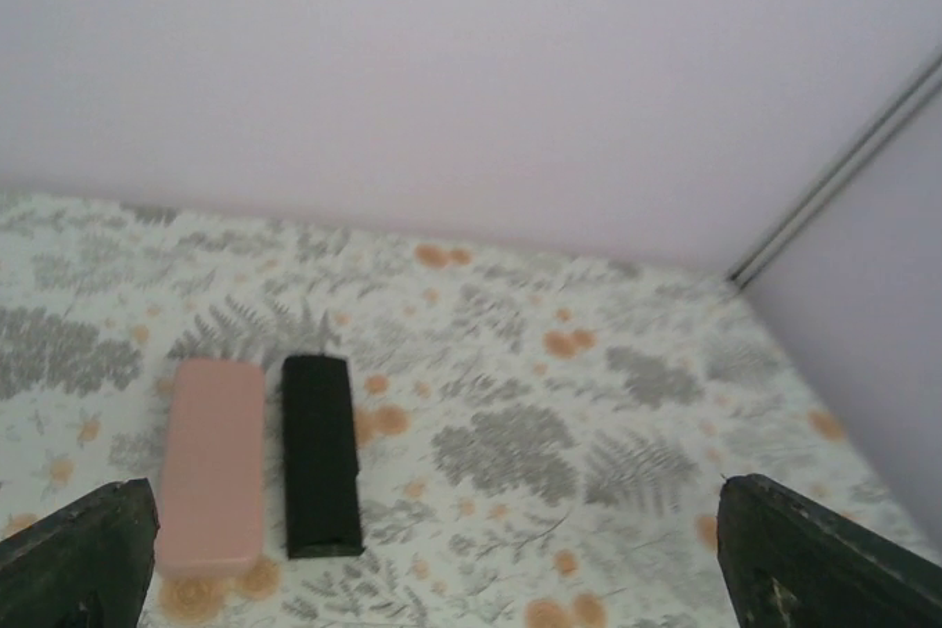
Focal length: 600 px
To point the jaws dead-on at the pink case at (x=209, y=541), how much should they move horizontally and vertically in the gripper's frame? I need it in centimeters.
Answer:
Correction is 14.1 cm to the left and 23.4 cm down.
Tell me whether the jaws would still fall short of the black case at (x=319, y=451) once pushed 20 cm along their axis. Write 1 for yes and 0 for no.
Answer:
1
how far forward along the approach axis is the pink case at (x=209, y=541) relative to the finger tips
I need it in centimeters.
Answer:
Approx. 20.7 cm.
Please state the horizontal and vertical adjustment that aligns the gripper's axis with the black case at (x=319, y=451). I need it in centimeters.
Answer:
In the gripper's frame, pointing the fingers straight at the black case at (x=319, y=451) calls for a shift of 8.4 cm to the left and 22.8 cm down.
